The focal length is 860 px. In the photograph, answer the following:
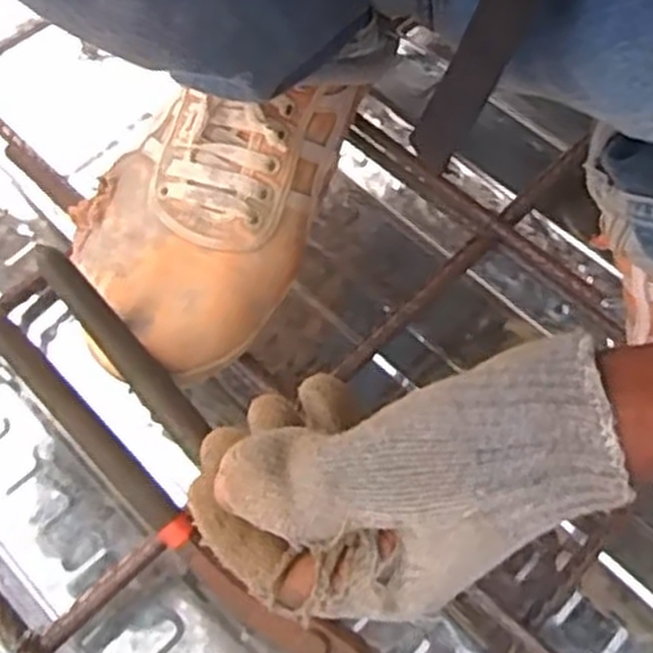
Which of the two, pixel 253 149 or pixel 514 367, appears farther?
pixel 253 149

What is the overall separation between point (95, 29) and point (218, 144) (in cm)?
11.7

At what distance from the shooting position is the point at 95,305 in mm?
349

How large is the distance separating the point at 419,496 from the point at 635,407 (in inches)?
2.93

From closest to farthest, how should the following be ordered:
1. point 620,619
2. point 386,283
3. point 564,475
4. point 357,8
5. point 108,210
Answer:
point 564,475
point 357,8
point 108,210
point 620,619
point 386,283

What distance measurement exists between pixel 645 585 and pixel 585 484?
0.651 feet

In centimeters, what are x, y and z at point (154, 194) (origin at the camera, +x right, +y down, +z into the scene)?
(-8.0, -6.2, 39.5)

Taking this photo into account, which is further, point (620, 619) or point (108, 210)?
point (620, 619)

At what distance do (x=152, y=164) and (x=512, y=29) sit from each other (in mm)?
189

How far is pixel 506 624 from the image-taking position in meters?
0.375

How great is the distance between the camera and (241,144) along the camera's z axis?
1.251 feet

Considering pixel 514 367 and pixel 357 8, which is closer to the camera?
pixel 514 367

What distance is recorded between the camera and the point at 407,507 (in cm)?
28.4

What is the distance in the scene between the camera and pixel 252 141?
14.99 inches

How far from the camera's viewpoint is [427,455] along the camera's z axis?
27.9 cm

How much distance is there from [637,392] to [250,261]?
172 millimetres

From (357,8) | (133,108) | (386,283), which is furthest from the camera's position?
(133,108)

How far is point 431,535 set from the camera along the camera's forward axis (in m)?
0.287

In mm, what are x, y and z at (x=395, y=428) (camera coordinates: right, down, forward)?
(23, 34, 286)

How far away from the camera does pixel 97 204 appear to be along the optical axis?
400mm

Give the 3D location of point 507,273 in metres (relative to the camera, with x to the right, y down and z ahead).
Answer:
(0.106, -0.032, 0.506)

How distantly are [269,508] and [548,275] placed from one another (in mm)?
220

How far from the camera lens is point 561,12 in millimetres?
298
